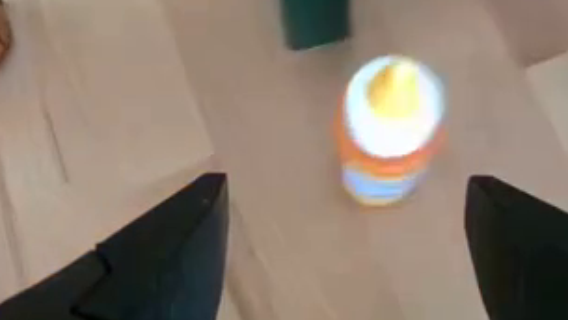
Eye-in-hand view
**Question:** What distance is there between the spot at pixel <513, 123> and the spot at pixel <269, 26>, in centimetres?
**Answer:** 11.9 cm

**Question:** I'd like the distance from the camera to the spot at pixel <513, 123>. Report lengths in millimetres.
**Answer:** 261 mm

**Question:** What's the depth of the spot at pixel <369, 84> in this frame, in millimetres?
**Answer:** 167 mm

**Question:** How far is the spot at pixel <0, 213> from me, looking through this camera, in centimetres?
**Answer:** 27.4 cm

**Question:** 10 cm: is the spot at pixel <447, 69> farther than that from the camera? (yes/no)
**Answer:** Yes

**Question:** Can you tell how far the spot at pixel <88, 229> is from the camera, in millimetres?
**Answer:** 269 mm

